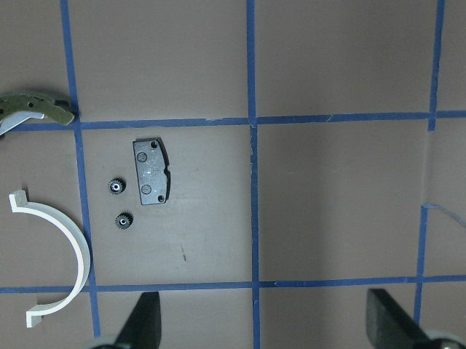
Operator: Looking at the image, does the small black toothed bearing gear @ (124, 221) sit to the right of the end effector?
A. No B. Yes
Robot: A
Operator: How far forward along the approach axis does the small black toothed bearing gear @ (124, 221) sit relative to the gripper's fingertips?
A. 28 inches B. 12 inches C. 41 inches D. 18 inches
Robot: B
